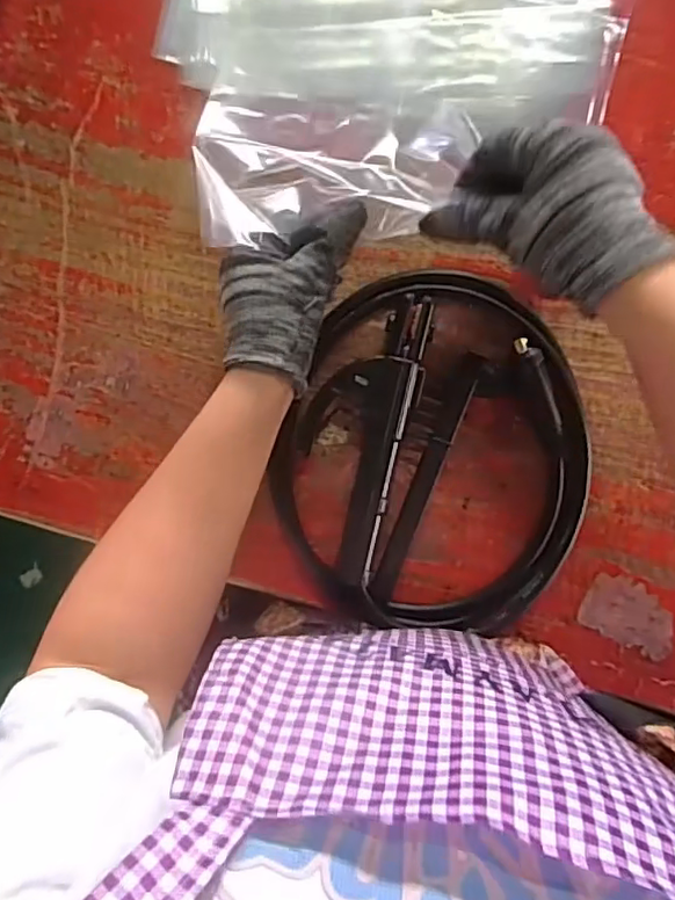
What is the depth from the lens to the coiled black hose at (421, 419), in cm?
45.6
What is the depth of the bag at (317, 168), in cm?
40.2
